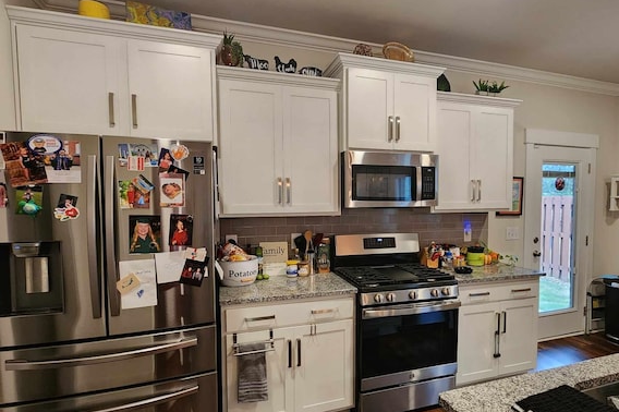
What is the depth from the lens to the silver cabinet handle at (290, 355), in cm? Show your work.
Edges: (289, 339), (290, 368)
Real size parallel to the image plane ≈ 18.0 cm
Size in the image = sqrt((290 - 289)^2 + (368 - 339)^2) = 29 px
Focal length ≈ 370 px
Distance = focal length * real size / size in the image = 370 * 18.0 / 29 = 229.7 cm
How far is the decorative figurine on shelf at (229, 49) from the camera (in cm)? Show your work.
Edges: (230, 33), (230, 66)
Real size parallel to the image plane ≈ 21.9 cm
Size in the image = 66 - 33 = 33 px
Distance = focal length * real size / size in the image = 370 * 21.9 / 33 = 245.5 cm
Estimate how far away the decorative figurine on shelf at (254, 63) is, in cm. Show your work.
Edges: (243, 60), (269, 67)
Real size parallel to the image plane ≈ 19.0 cm
Size in the image = sqrt((269 - 243)^2 + (67 - 60)^2) = 27 px
Distance = focal length * real size / size in the image = 370 * 19.0 / 27 = 260.4 cm
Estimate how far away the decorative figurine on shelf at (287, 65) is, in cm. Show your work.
Edges: (274, 63), (297, 66)
Real size parallel to the image plane ≈ 17.1 cm
Size in the image = sqrt((297 - 274)^2 + (66 - 63)^2) = 23 px
Distance = focal length * real size / size in the image = 370 * 17.1 / 23 = 275.1 cm
